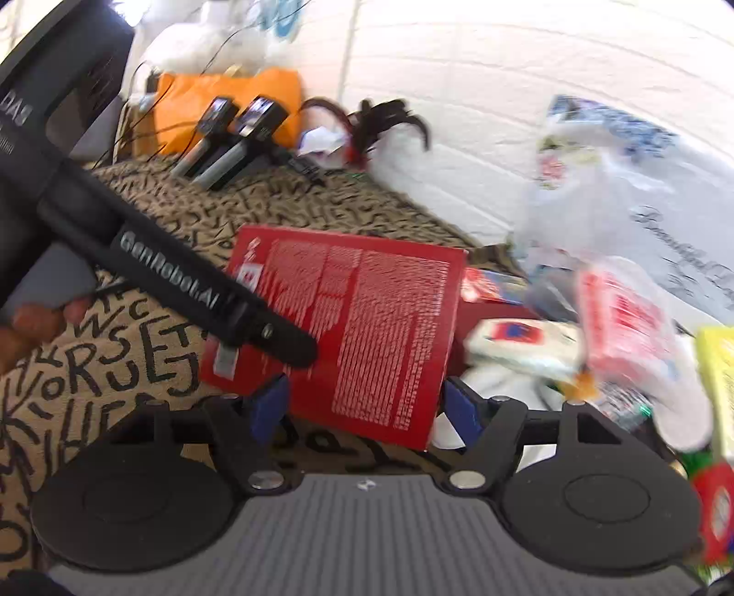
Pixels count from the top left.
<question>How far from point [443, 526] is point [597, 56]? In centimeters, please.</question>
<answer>About 49.8 centimeters, straight-line.</answer>
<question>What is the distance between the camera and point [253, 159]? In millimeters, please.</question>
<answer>Depth: 511 millimeters.</answer>
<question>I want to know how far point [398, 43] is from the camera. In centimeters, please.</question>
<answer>About 53.7 centimeters.</answer>
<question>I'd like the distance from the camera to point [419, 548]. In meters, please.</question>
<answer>It's 0.040 meters away.</answer>
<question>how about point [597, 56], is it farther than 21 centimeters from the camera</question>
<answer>Yes.</answer>
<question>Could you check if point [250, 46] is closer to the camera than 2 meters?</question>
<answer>Yes.</answer>
